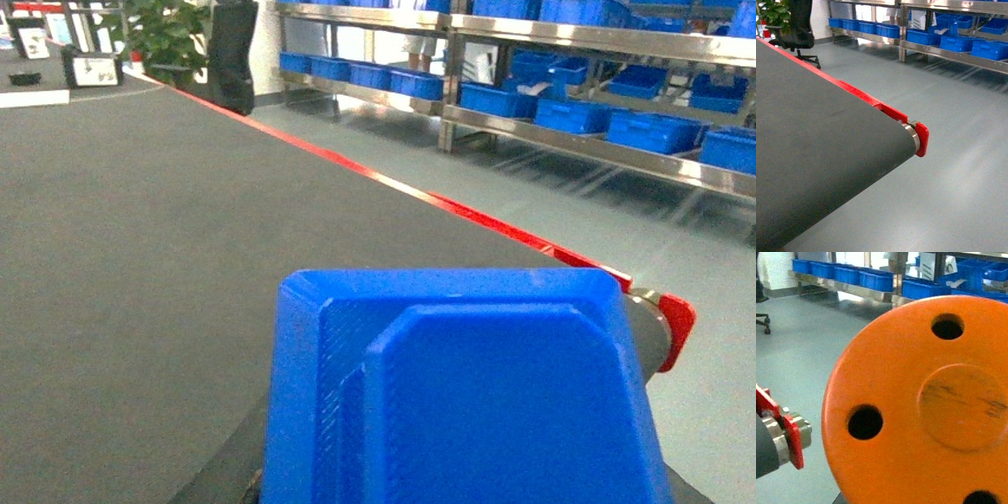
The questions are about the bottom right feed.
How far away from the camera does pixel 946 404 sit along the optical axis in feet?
0.255

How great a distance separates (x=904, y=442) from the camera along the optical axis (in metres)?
0.077

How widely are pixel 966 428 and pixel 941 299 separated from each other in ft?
0.108

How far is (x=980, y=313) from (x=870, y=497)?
5.1 centimetres

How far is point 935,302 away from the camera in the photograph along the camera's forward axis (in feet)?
0.277

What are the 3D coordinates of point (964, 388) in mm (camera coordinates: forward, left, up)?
(79, -20, -3)

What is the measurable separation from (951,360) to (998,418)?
18 mm

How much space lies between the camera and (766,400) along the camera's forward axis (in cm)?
57.7

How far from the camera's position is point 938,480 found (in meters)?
0.072

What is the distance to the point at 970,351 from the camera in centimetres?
8.1

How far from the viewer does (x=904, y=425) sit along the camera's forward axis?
0.078 m

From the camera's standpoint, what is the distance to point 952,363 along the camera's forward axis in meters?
0.081

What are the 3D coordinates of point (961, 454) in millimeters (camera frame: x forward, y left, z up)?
(73, -18, -17)

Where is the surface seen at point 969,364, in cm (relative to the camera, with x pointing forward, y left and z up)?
(8.1, -2.1, 0.3)

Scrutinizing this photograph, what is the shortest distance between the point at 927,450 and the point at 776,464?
19.11 inches

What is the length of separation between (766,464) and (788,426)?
0.066 metres

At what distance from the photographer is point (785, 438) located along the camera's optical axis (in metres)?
0.524

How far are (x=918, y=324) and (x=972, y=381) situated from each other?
2.0 cm
